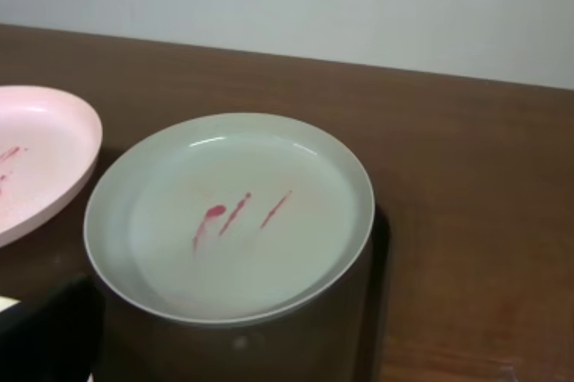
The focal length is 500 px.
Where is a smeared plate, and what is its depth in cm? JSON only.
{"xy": [230, 208], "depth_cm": 35.2}
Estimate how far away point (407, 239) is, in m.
0.362
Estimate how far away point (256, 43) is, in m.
0.640
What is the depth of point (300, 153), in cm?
39.5
